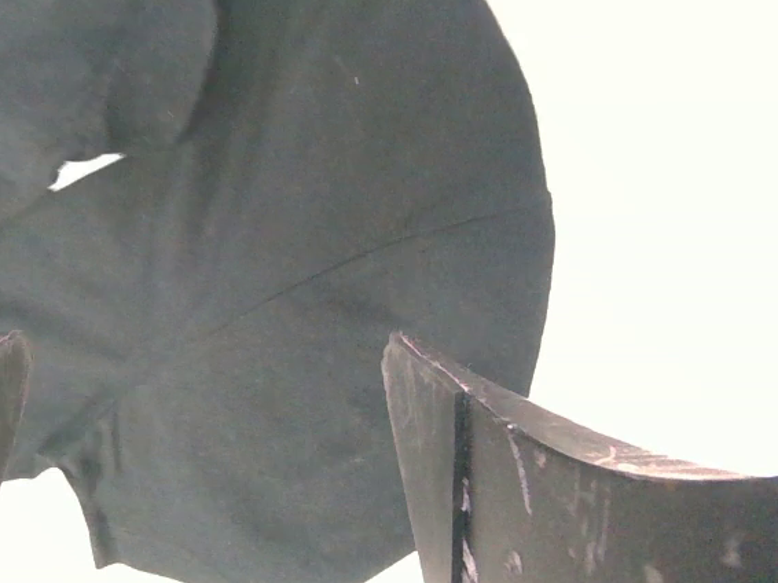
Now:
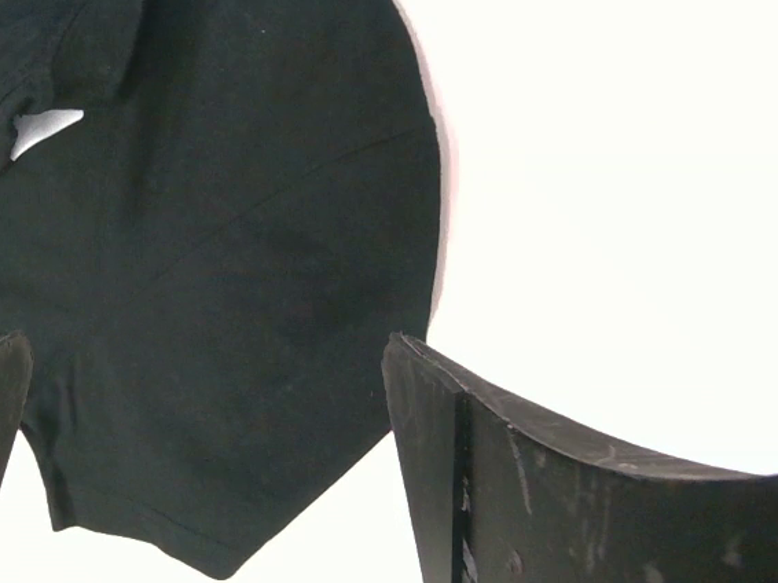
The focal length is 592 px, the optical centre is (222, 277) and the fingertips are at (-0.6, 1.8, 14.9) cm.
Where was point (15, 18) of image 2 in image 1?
[60, 47]
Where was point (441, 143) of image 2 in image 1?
[557, 223]
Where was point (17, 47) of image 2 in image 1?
[63, 86]
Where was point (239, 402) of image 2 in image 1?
[300, 467]
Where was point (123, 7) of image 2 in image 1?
[187, 42]
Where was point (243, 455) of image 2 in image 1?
[302, 520]
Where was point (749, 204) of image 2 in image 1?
out of view
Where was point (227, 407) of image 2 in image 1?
[286, 471]
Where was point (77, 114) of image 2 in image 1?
[128, 154]
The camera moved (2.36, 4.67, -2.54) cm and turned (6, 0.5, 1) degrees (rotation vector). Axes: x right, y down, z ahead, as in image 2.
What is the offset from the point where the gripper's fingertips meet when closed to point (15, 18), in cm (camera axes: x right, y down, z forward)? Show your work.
In image 1: (60, 47)
Lens distortion: small
Without the rotation = (60, 47) rotated by (-6, -0.5, -1) degrees = (57, 118)
Disparity in y = 118 - 18 = 100 px
Pixels from centre = 118 - 277 = -159 px
Depth = (focal length * move down - pixels from centre * move ahead) / disparity = (592 * 4.67 - (-159) * (-2.54)) / 100 = (2764.64 - 403.86) / 100 = 2360.78 / 100 = 23.6 cm
Right of the camera = (x - centre x) * depth / focal length = (15 - 222) * 23.6 / 592 = -8.3 cm
Down from the camera = (y - centre y) * depth / focal length = (18 - 277) * 23.6 / 592 = -10.3 cm
From the fingertips = (right, down, depth) - fingertips = (-8.3, -10.3, 23.6) - (-0.6, 1.8, 14.9) = (-7.7, -12.1, 8.7) cm
Between the fingers? no
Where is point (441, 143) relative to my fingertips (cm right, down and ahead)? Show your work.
In image 1: (557, 223)
Lens distortion: small
Without the rotation = (557, 223) rotated by (-6, -0.5, -1) degrees = (548, 280)
Disparity in y = 280 - 143 = 137 px
Pixels from centre = 280 - 277 = 3 px
Depth = (focal length * move down - pixels from centre * move ahead) / disparity = (592 * 4.67 - 3 * (-2.54)) / 137 = (2764.64 - (-7.62)) / 137 = 2772.26 / 137 = 20.2 cm
Right of the camera = (x - centre x) * depth / focal length = (441 - 222) * 20.2 / 592 = 7.5 cm
Down from the camera = (y - centre y) * depth / focal length = (143 - 277) * 20.2 / 592 = -4.6 cm
From the fingertips = (right, down, depth) - fingertips = (7.5, -4.6, 20.2) - (-0.6, 1.8, 14.9) = (8.1, -6.4, 5.3) cm
Between the fingers? no
